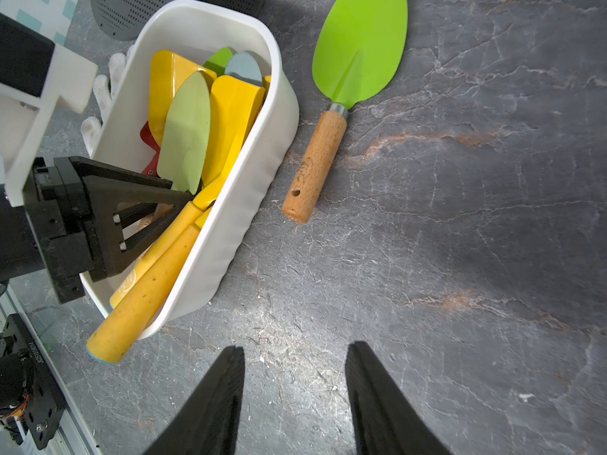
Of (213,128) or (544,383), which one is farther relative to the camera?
(213,128)

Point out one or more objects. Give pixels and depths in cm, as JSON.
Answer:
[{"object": "bright green shovel", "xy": [358, 52], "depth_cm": 20.1}, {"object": "grey table", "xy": [489, 236], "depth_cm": 16.4}, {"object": "storage box", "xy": [212, 253], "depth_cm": 19.6}]

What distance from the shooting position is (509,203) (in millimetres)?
162

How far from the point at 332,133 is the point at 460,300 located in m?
0.137

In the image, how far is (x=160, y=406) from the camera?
0.263m

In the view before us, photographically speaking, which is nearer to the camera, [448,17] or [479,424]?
[479,424]

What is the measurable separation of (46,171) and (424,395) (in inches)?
10.91

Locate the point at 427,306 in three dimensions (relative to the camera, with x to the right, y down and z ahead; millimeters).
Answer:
(82, 49, 175)

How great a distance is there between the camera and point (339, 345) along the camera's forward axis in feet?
0.642

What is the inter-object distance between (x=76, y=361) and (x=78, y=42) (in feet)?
1.553

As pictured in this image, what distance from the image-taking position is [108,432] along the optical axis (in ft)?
0.957

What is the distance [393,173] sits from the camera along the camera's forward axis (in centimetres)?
19.0

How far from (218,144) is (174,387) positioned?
0.230 metres

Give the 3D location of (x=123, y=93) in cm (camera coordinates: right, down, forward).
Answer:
(-17.0, -11.9, 23.2)

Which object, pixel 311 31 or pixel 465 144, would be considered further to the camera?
pixel 311 31

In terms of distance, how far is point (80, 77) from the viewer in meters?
0.149

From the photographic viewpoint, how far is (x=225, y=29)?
0.194 m

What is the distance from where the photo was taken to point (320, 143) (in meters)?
0.188
